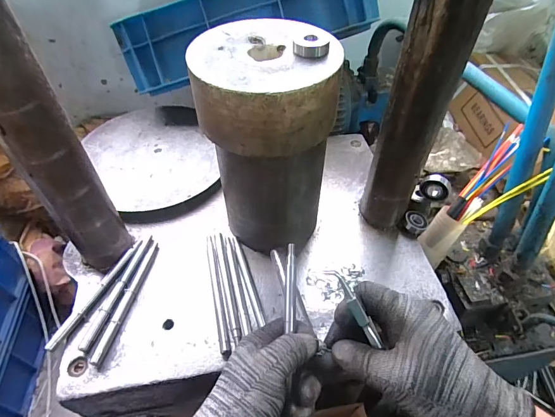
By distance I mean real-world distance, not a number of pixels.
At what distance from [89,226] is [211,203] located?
17.8 centimetres

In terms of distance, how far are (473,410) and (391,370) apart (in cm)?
5.9

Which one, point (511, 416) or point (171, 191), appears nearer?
point (511, 416)

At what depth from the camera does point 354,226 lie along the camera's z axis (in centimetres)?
52.1

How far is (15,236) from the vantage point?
34.70 inches

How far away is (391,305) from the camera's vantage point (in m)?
0.292

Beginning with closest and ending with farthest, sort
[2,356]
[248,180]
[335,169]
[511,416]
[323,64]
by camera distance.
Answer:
[511,416]
[323,64]
[248,180]
[335,169]
[2,356]

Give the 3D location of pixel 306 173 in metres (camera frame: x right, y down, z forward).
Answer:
(0.032, -0.039, 0.393)

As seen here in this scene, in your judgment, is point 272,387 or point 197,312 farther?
point 197,312

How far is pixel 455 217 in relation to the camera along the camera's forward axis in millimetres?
540

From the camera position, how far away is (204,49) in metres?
0.339

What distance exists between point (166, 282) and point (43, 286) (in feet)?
1.739

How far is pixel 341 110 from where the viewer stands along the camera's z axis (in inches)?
31.04

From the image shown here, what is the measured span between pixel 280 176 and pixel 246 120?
0.085 m

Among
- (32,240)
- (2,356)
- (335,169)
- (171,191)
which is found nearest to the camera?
(171,191)

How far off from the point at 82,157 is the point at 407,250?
42.2 centimetres

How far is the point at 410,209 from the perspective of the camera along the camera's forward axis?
0.528 metres

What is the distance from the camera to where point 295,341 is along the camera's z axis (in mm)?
300

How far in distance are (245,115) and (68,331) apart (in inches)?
12.92

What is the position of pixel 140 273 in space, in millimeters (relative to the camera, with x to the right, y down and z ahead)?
(-179, 85, 465)

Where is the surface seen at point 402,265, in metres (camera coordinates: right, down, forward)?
(0.169, 0.077, 0.479)

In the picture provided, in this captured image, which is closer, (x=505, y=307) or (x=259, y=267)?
(x=259, y=267)

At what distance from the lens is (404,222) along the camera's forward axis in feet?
1.691
